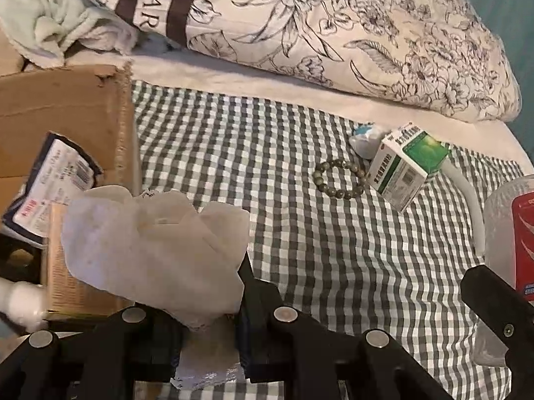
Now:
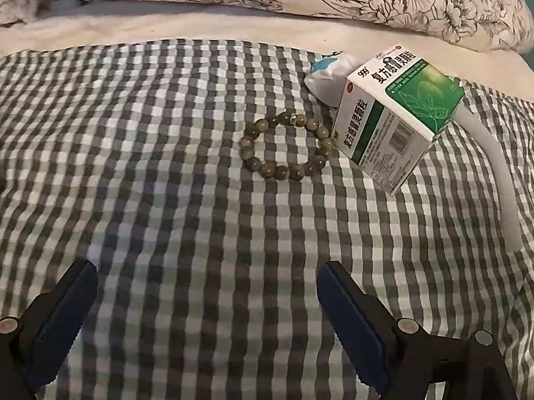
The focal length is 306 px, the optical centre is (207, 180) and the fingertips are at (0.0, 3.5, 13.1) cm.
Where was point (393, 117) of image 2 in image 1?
[405, 165]
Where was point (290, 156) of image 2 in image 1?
[342, 186]
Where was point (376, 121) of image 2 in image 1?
[395, 167]
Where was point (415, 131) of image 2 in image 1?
[417, 173]
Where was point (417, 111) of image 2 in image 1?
[419, 162]
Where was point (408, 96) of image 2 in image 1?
[414, 153]
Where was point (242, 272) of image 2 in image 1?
[323, 245]
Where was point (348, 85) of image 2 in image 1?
[381, 145]
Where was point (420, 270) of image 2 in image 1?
[420, 257]
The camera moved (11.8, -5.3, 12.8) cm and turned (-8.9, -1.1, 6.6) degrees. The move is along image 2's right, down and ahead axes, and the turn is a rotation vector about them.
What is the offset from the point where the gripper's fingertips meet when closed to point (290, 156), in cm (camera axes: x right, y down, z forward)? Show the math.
Same point in image 1: (342, 186)
Lens distortion: too large to triangulate
Depth ~ 24.8 cm
Right of the camera ~ 7.0 cm
Down from the camera ~ -2.0 cm
From the fingertips = (right, down, depth) - fingertips = (7.0, -2.0, 24.8) - (0.0, 3.5, 13.1) = (7.0, -5.5, 11.7) cm
If I closed now, would that point be between the fingertips? no
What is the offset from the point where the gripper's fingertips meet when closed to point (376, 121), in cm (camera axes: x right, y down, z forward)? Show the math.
Same point in image 1: (395, 167)
Lens distortion: too large to triangulate
Depth ~ 19.3 cm
Right of the camera ~ 12.2 cm
Down from the camera ~ -4.2 cm
From the fingertips = (right, down, depth) - fingertips = (12.2, -4.2, 19.3) - (0.0, 3.5, 13.1) = (12.2, -7.7, 6.2) cm
If I closed now, would that point be between the fingertips? no
